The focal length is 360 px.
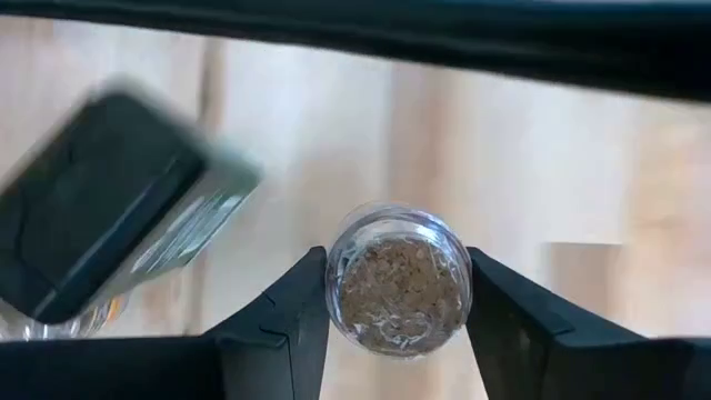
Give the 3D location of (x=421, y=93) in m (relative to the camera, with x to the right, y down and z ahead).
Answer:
(0.029, -0.053, 0.176)

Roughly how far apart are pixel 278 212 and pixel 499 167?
0.112 meters

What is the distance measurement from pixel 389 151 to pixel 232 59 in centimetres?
8.5

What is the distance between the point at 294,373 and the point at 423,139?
0.443 feet

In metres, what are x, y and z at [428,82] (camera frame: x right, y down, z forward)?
(0.033, -0.059, 0.177)

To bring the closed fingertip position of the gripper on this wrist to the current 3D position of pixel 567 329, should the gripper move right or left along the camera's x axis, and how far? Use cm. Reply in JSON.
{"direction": "right", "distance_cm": 2.4}

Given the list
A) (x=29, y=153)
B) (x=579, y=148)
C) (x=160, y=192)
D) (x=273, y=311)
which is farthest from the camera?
(x=579, y=148)

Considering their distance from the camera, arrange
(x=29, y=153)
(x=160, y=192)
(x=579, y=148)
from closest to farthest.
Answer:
(x=160, y=192), (x=29, y=153), (x=579, y=148)

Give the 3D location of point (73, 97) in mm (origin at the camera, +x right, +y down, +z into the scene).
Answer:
(-128, -47, 158)

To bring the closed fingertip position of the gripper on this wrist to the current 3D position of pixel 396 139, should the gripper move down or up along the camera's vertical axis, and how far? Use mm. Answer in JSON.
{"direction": "up", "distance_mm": 49}

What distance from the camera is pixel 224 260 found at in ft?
0.548

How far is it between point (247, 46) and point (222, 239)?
0.297 feet

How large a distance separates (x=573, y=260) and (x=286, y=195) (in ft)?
0.499

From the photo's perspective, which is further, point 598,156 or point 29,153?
point 598,156

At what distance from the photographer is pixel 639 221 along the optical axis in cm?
19.1

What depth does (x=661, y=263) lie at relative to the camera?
7.62 inches

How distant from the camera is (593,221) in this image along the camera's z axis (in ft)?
0.618

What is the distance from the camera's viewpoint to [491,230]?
0.182m

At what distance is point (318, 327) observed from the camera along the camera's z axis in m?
0.082

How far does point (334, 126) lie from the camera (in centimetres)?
17.2

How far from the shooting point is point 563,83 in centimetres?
18.5

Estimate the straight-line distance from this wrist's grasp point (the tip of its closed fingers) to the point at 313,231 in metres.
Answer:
0.071

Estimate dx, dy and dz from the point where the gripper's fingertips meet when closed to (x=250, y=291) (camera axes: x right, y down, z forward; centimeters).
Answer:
(-6.3, 2.4, 6.0)

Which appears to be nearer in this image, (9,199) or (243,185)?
(9,199)

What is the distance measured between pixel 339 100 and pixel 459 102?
6.0 cm

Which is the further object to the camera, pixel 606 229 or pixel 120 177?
pixel 606 229

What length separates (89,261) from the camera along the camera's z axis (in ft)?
0.277
